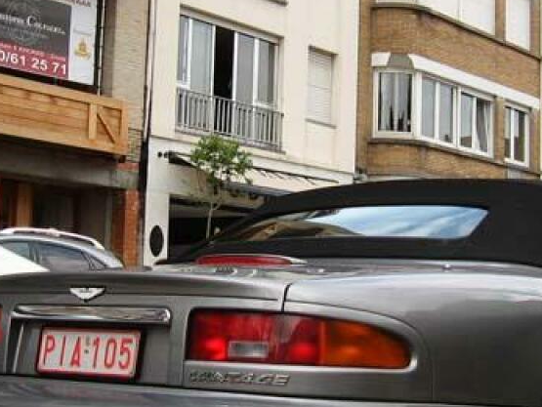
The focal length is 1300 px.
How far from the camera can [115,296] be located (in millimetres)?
3758

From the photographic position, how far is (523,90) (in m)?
32.4

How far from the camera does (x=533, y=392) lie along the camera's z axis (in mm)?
3580

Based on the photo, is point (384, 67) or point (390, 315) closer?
point (390, 315)

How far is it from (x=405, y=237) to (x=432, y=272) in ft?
2.26

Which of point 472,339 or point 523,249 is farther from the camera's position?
point 523,249

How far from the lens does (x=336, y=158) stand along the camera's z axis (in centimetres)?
2683

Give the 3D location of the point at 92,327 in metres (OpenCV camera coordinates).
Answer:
(-0.51, 0.36, 3.78)

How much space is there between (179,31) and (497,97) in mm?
10523

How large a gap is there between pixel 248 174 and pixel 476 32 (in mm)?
9017

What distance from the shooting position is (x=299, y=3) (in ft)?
85.8

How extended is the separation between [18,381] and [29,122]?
16.3 m

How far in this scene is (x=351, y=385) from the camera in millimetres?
3336

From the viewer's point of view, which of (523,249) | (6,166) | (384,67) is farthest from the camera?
(384,67)

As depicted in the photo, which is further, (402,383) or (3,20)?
(3,20)

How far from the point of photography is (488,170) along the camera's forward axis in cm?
3074

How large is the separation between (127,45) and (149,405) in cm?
1923

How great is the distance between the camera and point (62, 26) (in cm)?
2170

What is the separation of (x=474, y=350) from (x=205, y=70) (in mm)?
20883

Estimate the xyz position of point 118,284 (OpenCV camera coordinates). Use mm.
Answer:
(-438, 233, 3768)

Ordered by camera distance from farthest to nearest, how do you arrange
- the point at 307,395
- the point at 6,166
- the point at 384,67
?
the point at 384,67
the point at 6,166
the point at 307,395

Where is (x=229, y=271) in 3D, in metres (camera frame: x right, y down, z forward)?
(-0.12, 0.20, 3.76)

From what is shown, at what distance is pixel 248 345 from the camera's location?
346 cm
